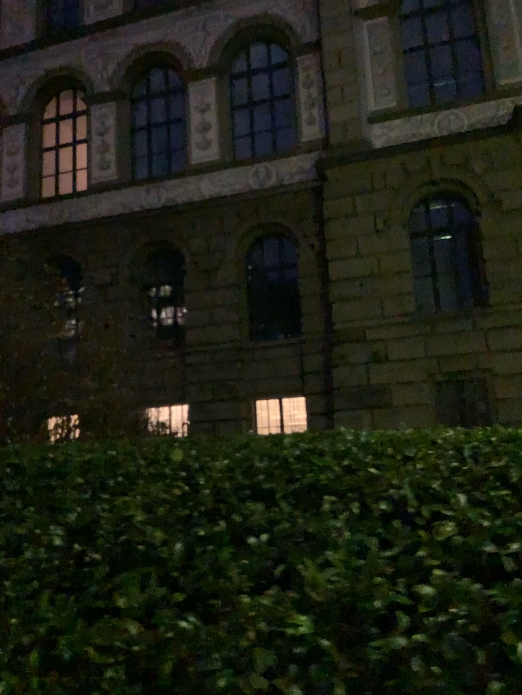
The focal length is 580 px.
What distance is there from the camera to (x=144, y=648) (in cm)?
138

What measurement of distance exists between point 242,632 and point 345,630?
9.4 inches

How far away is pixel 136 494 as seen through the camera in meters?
1.91

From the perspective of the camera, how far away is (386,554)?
4.90 ft

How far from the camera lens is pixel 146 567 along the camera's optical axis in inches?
64.8

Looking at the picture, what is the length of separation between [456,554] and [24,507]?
4.61ft

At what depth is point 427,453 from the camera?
2018 millimetres

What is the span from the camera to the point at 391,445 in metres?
2.15

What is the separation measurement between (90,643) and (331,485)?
0.85 m

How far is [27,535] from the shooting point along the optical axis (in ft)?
5.98

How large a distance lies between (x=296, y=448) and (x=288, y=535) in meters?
0.62

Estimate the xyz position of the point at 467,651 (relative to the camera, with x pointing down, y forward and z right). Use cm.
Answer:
(65, 122, 43)

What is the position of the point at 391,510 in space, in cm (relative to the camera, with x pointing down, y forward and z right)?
(52, 177, 40)

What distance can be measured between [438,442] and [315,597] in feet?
3.07

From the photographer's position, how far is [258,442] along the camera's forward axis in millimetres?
2438

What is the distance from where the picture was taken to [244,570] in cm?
156

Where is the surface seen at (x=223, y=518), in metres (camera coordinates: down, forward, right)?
(0.54, 1.78, -0.11)
